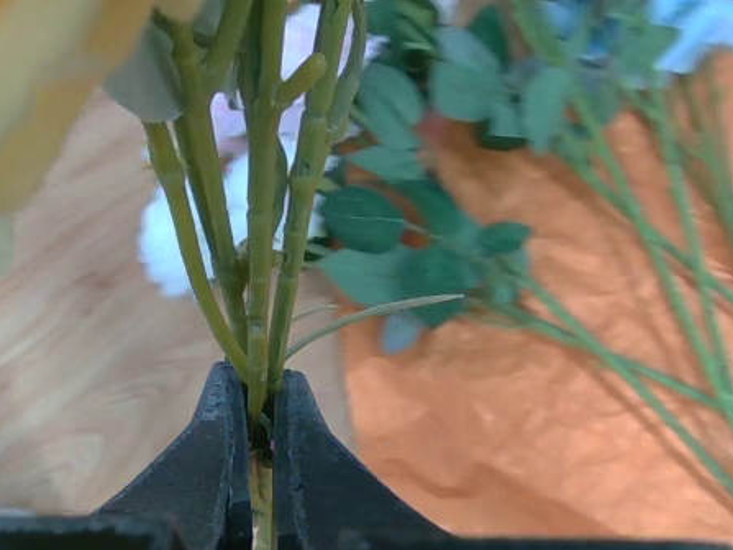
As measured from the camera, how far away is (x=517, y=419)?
0.387 m

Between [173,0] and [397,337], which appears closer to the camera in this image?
[173,0]

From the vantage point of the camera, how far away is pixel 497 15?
40.1 centimetres

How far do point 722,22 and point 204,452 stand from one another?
0.362 meters

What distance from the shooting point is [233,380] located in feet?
0.421

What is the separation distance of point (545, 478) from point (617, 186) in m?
0.160

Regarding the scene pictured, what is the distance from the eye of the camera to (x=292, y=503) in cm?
7.8

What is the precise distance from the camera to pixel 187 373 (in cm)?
41.9

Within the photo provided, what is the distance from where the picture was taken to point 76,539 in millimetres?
31

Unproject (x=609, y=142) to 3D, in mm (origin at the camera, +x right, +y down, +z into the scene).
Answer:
(131, -73, 412)

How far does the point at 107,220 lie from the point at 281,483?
400mm

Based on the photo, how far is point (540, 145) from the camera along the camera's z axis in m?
0.359

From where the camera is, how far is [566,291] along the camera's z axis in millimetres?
399

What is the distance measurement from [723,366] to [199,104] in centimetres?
34.8

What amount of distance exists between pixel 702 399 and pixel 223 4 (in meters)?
0.352

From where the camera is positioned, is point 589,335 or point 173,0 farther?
point 589,335

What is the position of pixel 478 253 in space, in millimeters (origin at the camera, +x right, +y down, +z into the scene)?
(54, -10, 365)

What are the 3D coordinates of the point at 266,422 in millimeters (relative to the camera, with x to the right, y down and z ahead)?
(-16, 24, 111)

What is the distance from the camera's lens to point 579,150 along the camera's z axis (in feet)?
1.276

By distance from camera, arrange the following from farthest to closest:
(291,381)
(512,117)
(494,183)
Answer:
(494,183) > (512,117) > (291,381)

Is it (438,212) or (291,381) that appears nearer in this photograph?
(291,381)

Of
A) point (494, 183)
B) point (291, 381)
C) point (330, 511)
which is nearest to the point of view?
point (330, 511)

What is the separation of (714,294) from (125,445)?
0.337 meters
